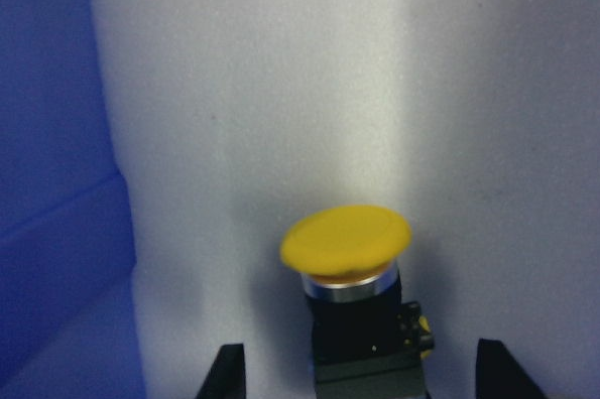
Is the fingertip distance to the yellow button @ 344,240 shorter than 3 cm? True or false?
false

